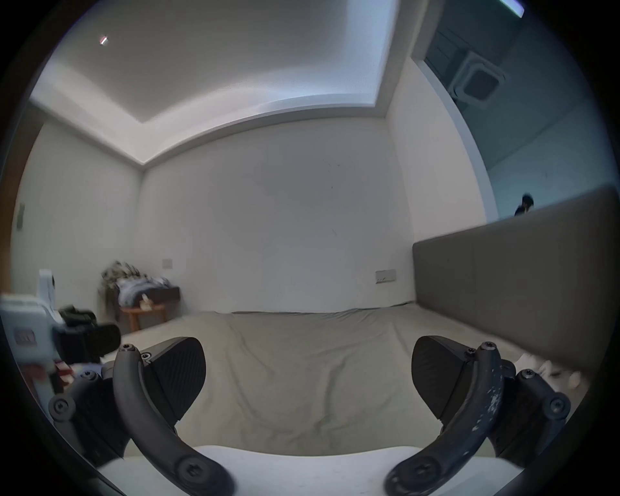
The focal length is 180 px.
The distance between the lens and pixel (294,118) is 158 cm.
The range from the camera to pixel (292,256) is 150 cm.
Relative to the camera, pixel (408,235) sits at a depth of 142 cm.
